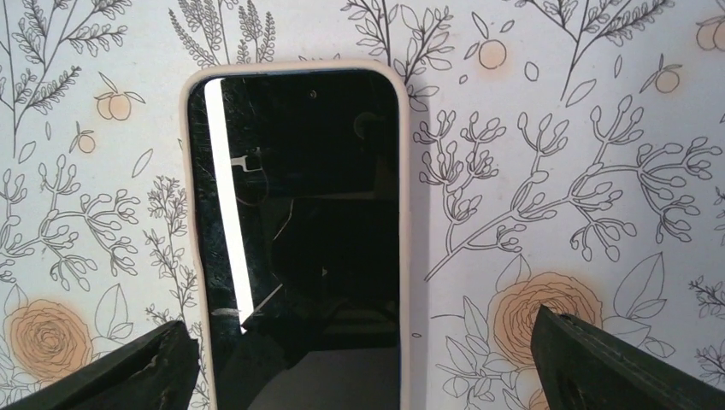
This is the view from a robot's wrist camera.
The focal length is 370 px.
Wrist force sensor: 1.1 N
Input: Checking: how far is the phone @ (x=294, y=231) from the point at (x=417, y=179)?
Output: Just about 2 inches.
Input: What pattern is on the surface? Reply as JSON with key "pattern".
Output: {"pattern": "floral"}
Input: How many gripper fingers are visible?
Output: Two fingers
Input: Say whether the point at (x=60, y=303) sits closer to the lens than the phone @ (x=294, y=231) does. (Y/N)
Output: N.
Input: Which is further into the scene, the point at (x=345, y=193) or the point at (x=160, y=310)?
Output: The point at (x=160, y=310) is deeper.
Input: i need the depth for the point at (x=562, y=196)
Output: Maybe 5 inches.
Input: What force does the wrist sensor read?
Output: The wrist force sensor reads 1.1 N.
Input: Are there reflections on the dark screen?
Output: Yes, a bright white streak and other reflections show on the glossy screen.
